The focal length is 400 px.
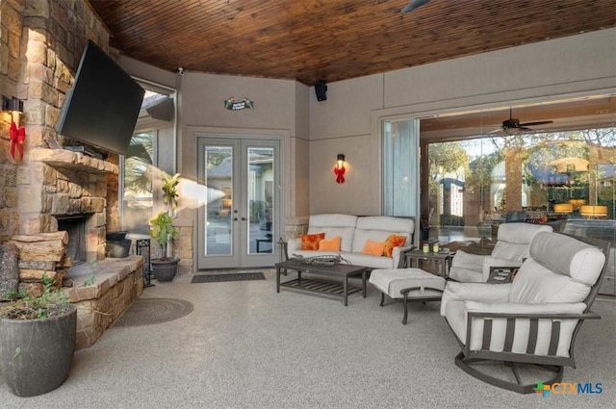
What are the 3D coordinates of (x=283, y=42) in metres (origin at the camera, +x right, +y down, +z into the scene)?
(-0.34, -2.24, 5.50)

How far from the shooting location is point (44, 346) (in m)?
2.50

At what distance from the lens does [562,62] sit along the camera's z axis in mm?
5238

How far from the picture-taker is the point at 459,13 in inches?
182

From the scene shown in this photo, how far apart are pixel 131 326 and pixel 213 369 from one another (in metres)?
1.40

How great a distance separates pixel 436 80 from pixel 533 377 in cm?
467

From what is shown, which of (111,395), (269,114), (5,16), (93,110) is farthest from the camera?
(269,114)

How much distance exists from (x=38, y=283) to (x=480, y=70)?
19.6 ft

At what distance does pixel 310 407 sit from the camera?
7.89ft

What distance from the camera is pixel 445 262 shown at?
16.7 feet

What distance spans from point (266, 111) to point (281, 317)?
161 inches

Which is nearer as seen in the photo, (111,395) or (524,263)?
(111,395)

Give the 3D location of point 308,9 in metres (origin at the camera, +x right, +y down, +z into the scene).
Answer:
(0.01, -2.22, 4.51)

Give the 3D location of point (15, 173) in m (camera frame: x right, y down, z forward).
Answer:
(-2.53, -0.27, 3.43)

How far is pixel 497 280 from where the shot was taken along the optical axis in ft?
12.7

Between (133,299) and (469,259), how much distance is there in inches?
165

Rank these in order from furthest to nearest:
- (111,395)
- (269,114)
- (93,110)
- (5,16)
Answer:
(269,114) → (93,110) → (5,16) → (111,395)

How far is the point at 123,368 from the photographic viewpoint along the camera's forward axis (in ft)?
9.68

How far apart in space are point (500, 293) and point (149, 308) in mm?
3667

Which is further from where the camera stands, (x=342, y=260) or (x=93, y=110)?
(x=342, y=260)

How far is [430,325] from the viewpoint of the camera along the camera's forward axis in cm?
393

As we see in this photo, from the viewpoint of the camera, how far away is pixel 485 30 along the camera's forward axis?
505 cm
